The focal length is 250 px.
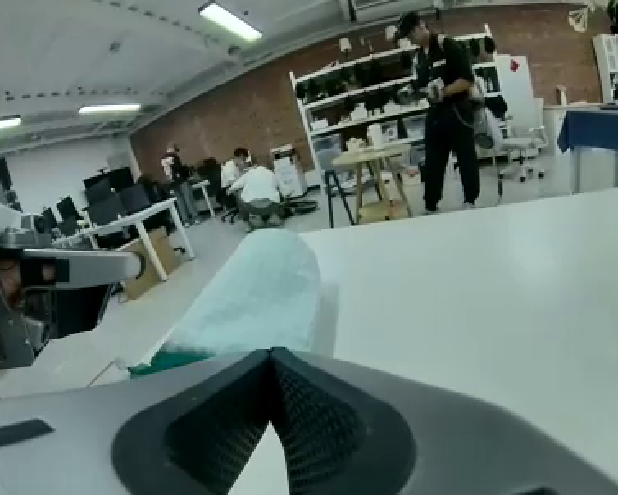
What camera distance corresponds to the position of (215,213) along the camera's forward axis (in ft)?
16.307

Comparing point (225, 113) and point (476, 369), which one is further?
point (225, 113)

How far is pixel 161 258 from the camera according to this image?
235.8 cm

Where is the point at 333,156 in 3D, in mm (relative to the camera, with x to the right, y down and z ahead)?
(245, -852, 2261)

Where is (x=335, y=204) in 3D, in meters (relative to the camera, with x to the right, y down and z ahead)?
(0.368, -0.595, 3.410)

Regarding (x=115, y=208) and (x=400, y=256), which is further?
(x=115, y=208)

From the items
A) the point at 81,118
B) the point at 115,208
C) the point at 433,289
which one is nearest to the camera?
the point at 433,289

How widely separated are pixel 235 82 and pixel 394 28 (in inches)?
113.33

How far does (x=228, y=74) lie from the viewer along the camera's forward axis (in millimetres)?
3803

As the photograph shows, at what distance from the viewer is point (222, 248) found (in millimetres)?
2910

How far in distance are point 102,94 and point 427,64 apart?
186.70 inches

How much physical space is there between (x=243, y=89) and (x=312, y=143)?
5.907 feet

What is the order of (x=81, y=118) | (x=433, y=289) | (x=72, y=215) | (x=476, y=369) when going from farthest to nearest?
(x=81, y=118) > (x=72, y=215) > (x=433, y=289) > (x=476, y=369)

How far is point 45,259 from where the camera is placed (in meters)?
0.132

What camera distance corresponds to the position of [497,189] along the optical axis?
2.452m

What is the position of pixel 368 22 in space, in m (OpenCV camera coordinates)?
(1.067, -3.526, 3.073)

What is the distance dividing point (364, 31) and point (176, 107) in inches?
154.44

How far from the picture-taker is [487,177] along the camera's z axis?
9.364 ft

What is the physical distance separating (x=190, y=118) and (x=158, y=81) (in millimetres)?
1029

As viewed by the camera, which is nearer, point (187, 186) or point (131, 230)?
point (131, 230)

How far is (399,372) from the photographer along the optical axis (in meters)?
0.167

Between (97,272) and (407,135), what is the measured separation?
402.7cm

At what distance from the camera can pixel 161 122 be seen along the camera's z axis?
446.6 cm
